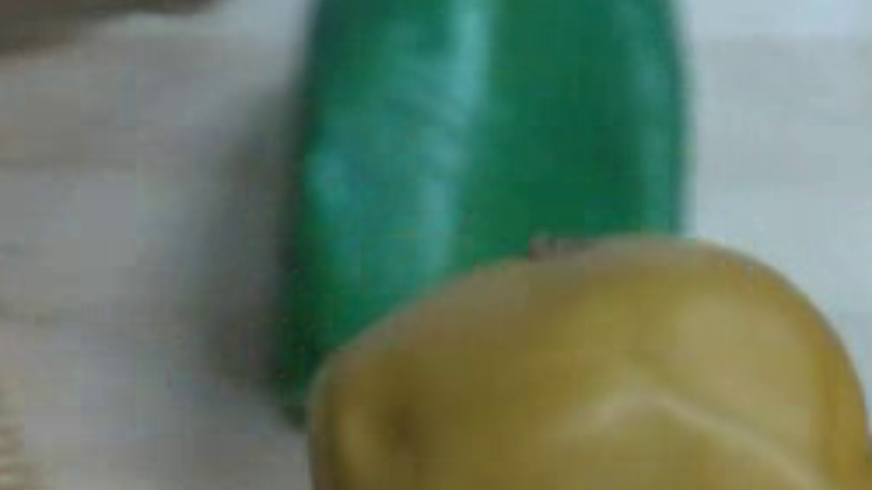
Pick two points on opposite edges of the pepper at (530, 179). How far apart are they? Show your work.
True size ≈ 5.9 cm
Endpoints: (291, 160), (689, 192)
Size in the image = √((689 - 291)² + (192 - 160)²) = 399 px
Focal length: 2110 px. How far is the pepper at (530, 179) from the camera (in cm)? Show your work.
Depth = focal length · true size / size in the image = 2110 · 5.9 / 399 = 31.2 cm
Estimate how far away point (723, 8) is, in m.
0.369
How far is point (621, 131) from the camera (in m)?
0.312
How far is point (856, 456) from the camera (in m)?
0.161
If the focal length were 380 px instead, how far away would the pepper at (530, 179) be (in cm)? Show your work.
Depth = focal length · true size / size in the image = 380 · 5.9 / 399 = 5.6 cm
